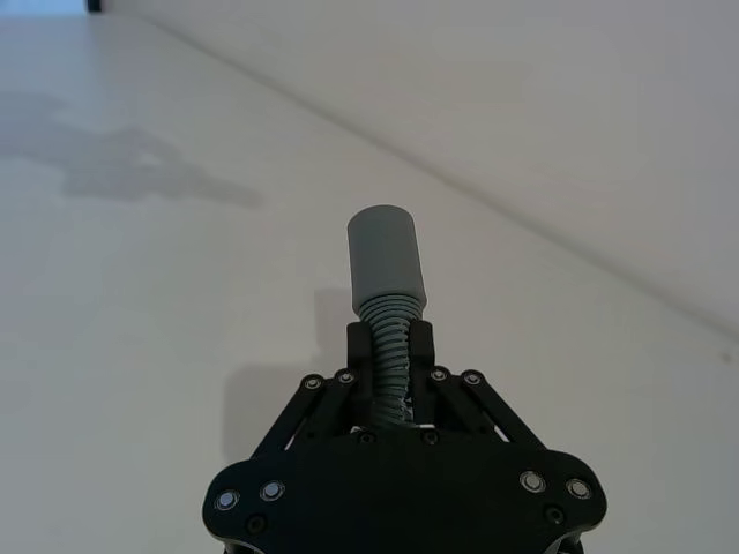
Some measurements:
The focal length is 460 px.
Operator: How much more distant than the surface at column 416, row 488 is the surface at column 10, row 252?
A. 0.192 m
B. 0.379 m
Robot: A. 0.192 m
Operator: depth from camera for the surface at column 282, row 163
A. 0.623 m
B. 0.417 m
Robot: B. 0.417 m
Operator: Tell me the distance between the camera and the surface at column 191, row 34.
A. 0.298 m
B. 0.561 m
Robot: B. 0.561 m
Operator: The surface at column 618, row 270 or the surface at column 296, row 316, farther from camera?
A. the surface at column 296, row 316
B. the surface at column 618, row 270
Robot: B. the surface at column 618, row 270
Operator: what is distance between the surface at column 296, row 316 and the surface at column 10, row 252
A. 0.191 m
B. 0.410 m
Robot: A. 0.191 m
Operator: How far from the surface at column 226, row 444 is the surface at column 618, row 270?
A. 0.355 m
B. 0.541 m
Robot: A. 0.355 m
